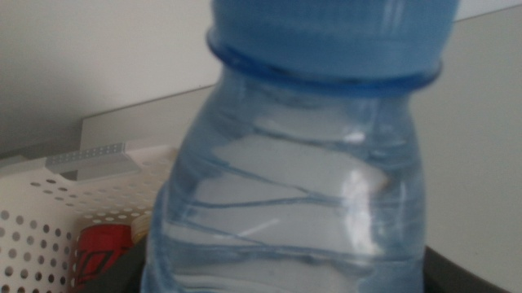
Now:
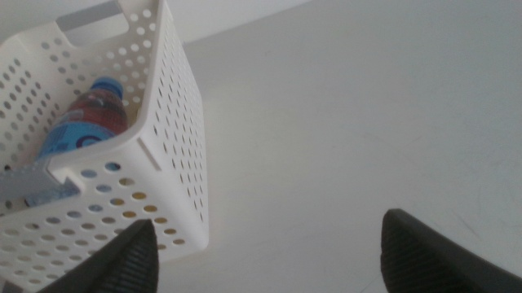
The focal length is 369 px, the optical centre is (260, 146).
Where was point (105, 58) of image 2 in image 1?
[111, 189]
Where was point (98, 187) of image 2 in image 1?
out of view
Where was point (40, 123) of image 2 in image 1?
[41, 261]
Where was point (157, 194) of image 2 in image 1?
out of view
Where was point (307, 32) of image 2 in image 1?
hidden
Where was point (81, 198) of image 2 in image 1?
out of view
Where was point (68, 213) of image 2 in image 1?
out of view
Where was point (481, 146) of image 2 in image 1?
out of view
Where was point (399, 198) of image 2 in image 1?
out of view
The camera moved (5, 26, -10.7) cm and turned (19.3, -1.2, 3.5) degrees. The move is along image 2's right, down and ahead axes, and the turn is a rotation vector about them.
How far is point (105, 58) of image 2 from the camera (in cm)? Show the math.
Match in image 1: (111, 189)
Lens distortion: small
Corrected for the turn = (111, 189) rotated by (-19.3, 1.2, -3.5) degrees = (112, 335)
Disparity in y = 335 - 58 = 277 px
Pixels from centre = 335 - 146 = 189 px
Depth = (focal length * move down - pixels from centre * move ahead) / disparity = (369 * 26 - 189 * (-10.7)) / 277 = (9594 - (-2022.3)) / 277 = 11616.3 / 277 = 41.9 cm
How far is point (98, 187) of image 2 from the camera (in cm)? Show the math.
Match in image 1: out of view, so can't triangulate
Depth ~ 23.6 cm
